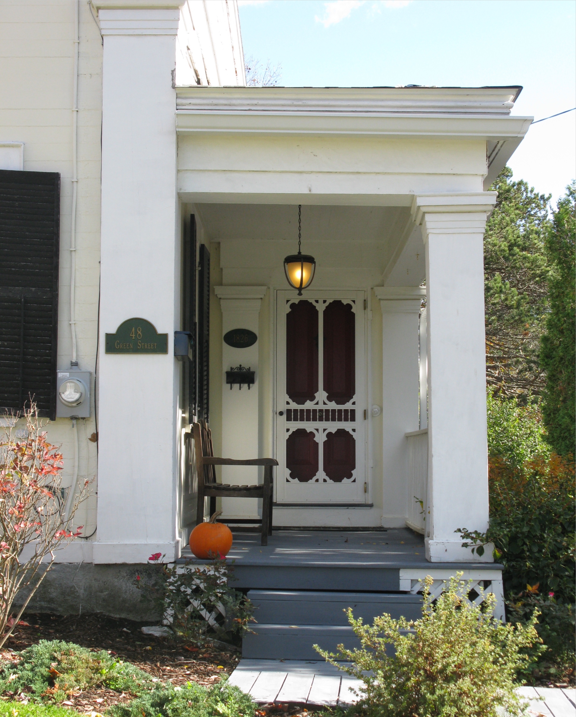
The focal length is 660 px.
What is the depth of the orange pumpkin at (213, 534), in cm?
453.9
